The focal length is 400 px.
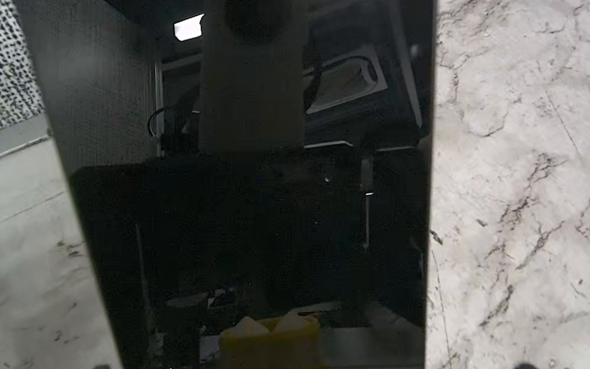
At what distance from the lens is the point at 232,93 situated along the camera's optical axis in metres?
0.072

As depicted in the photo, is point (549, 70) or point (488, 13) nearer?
point (549, 70)

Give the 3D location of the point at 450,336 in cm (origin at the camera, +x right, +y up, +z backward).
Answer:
(8.1, -7.3, -20.7)

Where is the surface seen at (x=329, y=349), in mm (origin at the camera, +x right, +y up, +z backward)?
(9, -36, -97)

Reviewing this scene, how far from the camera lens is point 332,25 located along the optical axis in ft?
0.226

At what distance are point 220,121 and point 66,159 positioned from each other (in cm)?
2.9

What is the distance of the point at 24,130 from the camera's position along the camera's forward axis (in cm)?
28.2

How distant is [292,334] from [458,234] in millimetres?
170

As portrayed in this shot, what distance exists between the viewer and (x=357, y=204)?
0.083 m

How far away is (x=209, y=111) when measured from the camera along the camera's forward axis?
0.073 meters

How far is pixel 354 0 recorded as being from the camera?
0.068m

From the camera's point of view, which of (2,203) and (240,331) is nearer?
(240,331)

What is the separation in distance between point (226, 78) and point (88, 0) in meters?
0.024

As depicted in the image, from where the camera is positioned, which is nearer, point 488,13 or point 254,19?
point 254,19

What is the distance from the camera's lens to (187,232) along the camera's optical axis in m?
0.082

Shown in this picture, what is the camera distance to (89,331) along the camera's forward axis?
20.6 centimetres

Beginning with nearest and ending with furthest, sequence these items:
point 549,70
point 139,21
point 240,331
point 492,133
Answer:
1. point 139,21
2. point 240,331
3. point 492,133
4. point 549,70

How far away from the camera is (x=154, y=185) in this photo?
0.077 metres

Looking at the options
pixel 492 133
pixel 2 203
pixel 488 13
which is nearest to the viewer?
pixel 2 203

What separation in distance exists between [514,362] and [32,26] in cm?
23.2

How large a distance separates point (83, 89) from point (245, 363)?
66mm

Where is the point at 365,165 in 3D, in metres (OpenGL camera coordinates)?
(0.014, 0.004, -0.079)
